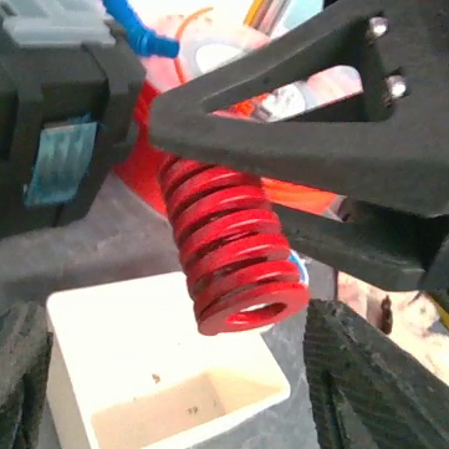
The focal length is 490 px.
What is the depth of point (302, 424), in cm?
39.5
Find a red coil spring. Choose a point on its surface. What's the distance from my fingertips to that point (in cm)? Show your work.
Where the fingertips would meet: pixel (184, 350), depth ~ 9.5 cm
Red coil spring: pixel (245, 285), depth ~ 11.8 cm
Ahead = object depth - fingertip depth = 11.8 - 9.5 = 2.3 cm
Right of the fingertips ~ 1.5 cm
Down from the fingertips ~ -0.8 cm
Straight-line distance = sqrt(ahead**2 + right**2 + down**2) = sqrt(2.3**2 + 1.5**2 + (-0.8)**2) = 2.9 cm
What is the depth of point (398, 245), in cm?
14.1
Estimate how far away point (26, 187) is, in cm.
35.6
